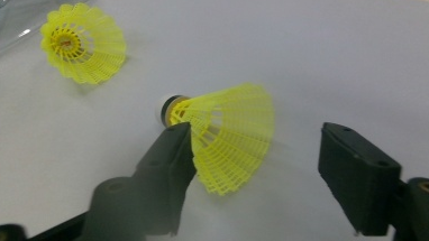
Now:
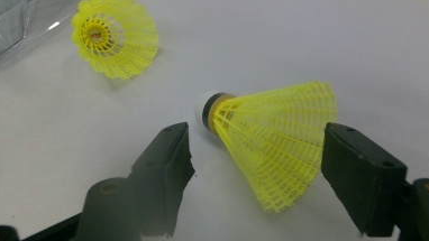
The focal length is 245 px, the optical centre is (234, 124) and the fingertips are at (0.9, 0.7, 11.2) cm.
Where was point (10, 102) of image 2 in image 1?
out of view
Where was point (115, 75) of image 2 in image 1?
[83, 81]
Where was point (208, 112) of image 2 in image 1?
[165, 112]
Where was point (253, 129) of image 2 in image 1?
[202, 125]
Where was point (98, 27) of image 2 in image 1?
[68, 36]
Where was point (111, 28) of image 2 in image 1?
[81, 37]
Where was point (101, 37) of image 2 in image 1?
[71, 45]
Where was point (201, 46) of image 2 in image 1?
[165, 54]
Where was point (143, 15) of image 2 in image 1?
[111, 25]
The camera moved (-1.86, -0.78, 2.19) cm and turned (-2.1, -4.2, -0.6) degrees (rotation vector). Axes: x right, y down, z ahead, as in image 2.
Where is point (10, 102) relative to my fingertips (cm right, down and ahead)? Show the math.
Match in image 1: out of view, so can't triangulate
Depth by eye: about 21.7 cm
Right of the camera: about -20.0 cm
Down from the camera: about -1.9 cm
Offset = (right, down, depth) - fingertips = (-20.0, -1.9, 21.7) - (0.9, 0.7, 11.2) = (-20.9, -2.6, 10.5) cm
Between the fingers? no
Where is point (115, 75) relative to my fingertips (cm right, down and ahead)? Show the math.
Match in image 1: (83, 81)
Lens distortion: small
Corrected for the turn = (83, 81) rotated by (2.1, 4.2, 0.6) degrees = (106, 72)
Shift in x = 106 - 115 = -9 px, too small to triangulate
Depth by eye: about 19.8 cm
Right of the camera = (x - centre x) * depth / focal length = (115 - 234) * 19.8 / 245 = -9.6 cm
Down from the camera = (y - centre y) * depth / focal length = (75 - 124) * 19.8 / 245 = -4.0 cm
Offset = (right, down, depth) - fingertips = (-9.6, -4.0, 19.8) - (0.9, 0.7, 11.2) = (-10.5, -4.7, 8.6) cm
Between the fingers? no
